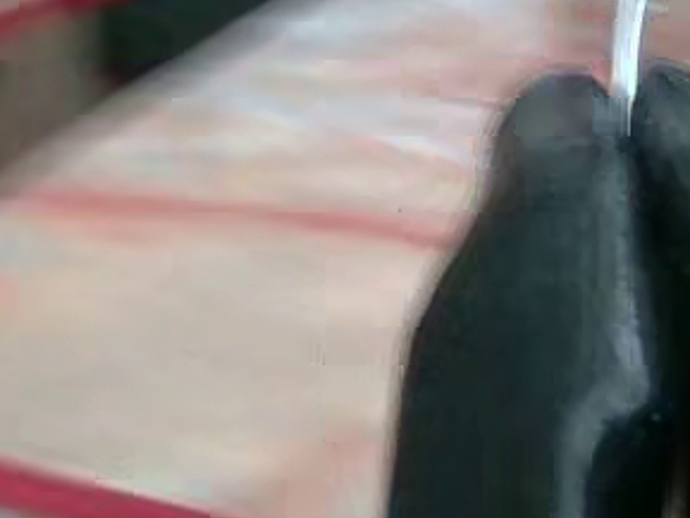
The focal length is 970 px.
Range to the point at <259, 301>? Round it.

Its depth is about 29 centimetres.

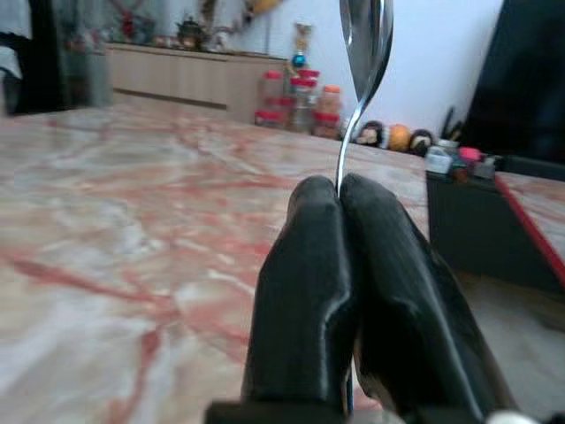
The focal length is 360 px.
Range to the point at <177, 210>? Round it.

Its depth is about 42 centimetres.

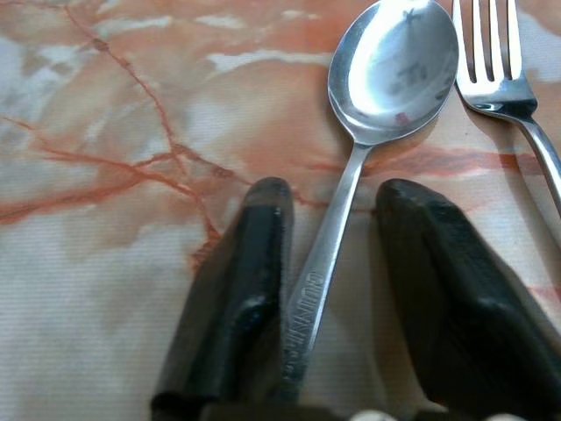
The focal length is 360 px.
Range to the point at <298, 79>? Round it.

Its depth is about 13 centimetres.

